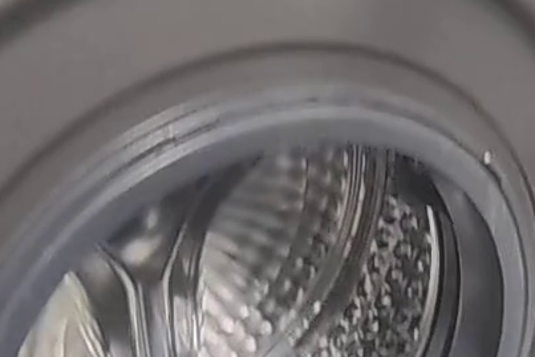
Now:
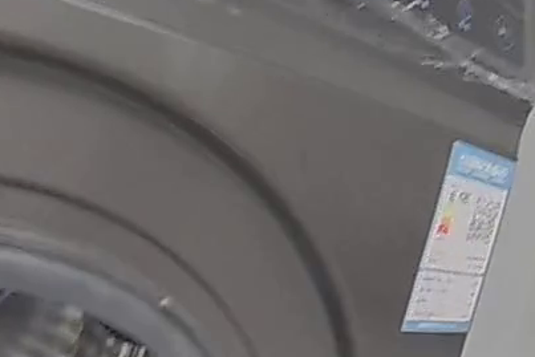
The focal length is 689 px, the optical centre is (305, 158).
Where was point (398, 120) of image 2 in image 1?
out of view
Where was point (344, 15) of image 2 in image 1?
out of view
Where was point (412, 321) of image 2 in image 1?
out of view
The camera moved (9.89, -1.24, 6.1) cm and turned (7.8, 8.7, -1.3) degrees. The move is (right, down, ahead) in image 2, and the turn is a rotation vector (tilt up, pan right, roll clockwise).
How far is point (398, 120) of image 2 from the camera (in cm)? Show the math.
Match in image 1: out of view, so can't triangulate
Estimated depth ≈ 34.5 cm
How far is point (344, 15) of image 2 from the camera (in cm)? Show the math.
Match in image 1: out of view, so can't triangulate
Estimated depth ≈ 30.6 cm
